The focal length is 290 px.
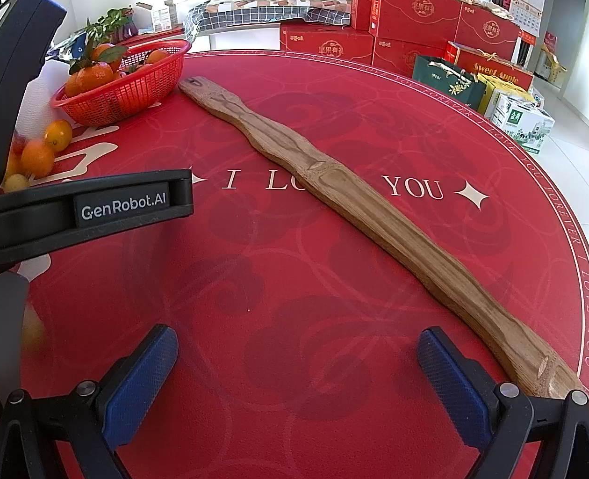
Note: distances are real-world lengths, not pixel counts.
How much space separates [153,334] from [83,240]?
0.04 meters

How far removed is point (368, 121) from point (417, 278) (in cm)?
14.9

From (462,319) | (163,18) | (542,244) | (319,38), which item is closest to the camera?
(462,319)

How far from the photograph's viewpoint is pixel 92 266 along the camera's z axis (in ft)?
0.44

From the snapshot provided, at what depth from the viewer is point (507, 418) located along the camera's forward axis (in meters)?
0.05

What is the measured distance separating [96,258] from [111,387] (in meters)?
0.10

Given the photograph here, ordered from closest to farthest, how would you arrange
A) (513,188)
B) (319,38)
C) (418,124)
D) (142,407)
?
(142,407), (513,188), (418,124), (319,38)

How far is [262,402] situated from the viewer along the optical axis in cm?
9.7

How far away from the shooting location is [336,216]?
0.506 ft

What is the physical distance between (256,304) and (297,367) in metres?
0.03

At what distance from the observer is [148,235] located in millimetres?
147

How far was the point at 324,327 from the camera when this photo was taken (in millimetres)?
117

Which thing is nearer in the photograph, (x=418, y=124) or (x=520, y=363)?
(x=520, y=363)

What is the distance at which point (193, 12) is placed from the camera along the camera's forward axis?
43.64 inches

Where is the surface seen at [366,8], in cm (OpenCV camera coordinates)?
(34.1, -110.7, 101.9)

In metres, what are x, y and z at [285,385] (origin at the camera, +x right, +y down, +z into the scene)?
(-0.004, 0.056, 0.102)

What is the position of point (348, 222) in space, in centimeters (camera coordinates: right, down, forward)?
(2.9, -0.9, 15.2)

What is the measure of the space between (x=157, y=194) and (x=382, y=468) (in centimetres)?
13.6

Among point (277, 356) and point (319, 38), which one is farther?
point (319, 38)

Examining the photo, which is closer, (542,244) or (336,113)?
(542,244)

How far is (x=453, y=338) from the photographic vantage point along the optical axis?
0.11 m

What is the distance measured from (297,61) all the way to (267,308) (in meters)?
0.33

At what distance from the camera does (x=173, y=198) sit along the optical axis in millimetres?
109
